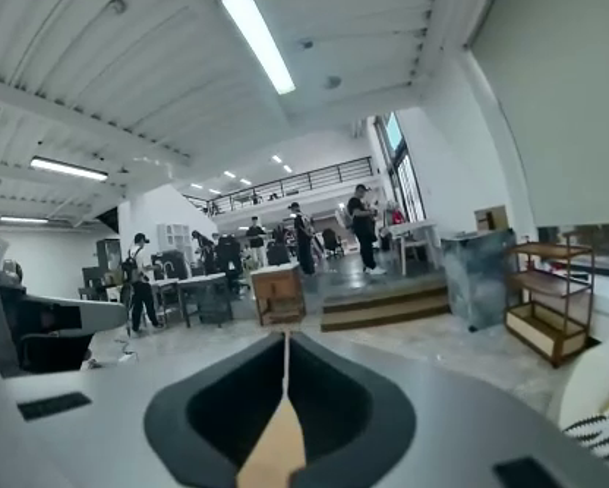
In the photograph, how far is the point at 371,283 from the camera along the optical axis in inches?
124.42

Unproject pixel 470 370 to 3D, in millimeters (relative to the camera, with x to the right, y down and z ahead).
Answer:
(1112, 850, 1210)

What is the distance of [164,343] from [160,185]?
9.136ft

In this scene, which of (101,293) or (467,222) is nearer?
(467,222)

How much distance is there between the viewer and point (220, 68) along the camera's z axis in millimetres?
1694

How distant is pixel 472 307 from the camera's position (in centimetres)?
162.4

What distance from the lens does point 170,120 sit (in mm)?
2267

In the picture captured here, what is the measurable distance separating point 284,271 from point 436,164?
8.491 ft

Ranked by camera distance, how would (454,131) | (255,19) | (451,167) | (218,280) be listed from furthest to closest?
(218,280)
(451,167)
(454,131)
(255,19)

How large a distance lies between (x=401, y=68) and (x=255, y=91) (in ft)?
6.022

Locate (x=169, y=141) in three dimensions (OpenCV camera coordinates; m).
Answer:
(-1.981, -1.493, 2.696)

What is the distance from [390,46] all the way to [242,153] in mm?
2506

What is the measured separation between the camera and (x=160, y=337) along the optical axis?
2842mm

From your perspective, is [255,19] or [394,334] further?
[394,334]

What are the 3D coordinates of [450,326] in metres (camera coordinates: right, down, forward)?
(1.369, 0.782, 1.861)

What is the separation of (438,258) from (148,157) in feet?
15.166

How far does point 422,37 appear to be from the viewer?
1.646 meters

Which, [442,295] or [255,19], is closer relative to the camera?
[255,19]

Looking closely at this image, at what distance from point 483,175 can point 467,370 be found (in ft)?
5.675

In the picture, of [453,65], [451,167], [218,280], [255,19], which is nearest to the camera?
[255,19]

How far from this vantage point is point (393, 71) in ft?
7.257

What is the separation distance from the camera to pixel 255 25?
3.486ft

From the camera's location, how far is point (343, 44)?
1.713m
